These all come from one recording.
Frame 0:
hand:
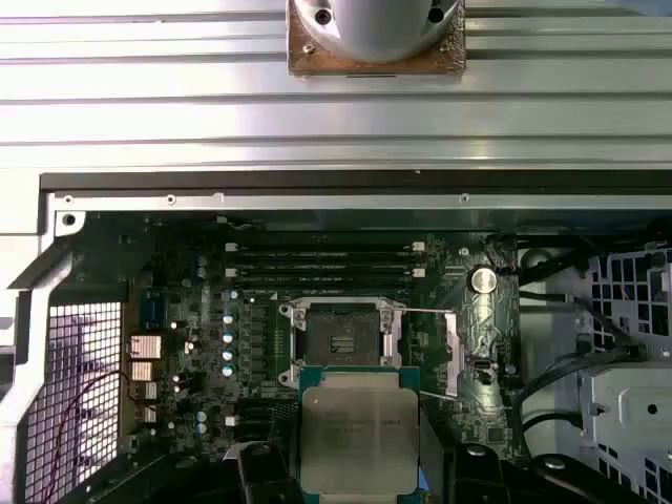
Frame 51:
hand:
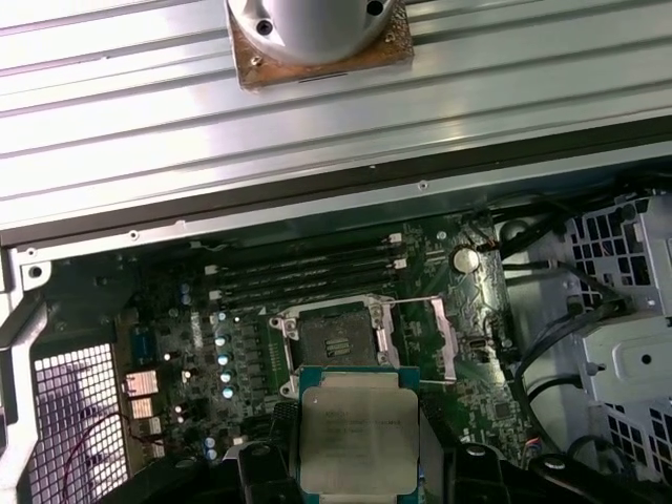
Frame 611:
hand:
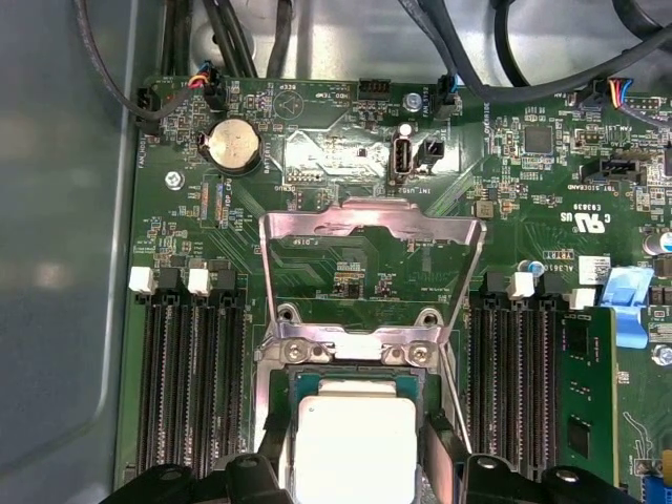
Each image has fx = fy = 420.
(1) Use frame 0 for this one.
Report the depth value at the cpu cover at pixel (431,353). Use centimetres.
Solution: 33.5 cm
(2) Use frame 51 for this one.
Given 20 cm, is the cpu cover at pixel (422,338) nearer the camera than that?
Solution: No
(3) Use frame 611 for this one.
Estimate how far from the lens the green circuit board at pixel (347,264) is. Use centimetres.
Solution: 16.4 cm
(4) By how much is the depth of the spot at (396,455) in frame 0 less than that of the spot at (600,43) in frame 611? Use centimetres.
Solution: 3.5 cm
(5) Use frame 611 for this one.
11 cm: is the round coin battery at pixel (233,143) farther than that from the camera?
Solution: Yes
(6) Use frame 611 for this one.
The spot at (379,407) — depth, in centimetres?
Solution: 14.8 cm
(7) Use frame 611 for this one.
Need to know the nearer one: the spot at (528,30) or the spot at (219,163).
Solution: The spot at (219,163)
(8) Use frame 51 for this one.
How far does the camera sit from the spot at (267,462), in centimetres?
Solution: 10.1 cm
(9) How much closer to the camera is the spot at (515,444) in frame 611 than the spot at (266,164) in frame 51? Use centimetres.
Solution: 21.5 cm
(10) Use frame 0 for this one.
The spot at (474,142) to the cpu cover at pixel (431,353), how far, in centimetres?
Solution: 18.7 cm
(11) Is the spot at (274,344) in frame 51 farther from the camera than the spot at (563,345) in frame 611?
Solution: Yes
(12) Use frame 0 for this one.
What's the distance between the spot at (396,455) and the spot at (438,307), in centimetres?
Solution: 19.8 cm
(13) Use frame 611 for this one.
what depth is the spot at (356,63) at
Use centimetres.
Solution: 18.5 cm
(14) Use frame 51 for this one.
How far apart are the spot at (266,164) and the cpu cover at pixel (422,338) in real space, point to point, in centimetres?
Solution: 20.1 cm
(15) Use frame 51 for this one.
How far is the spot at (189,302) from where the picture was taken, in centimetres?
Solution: 33.8 cm
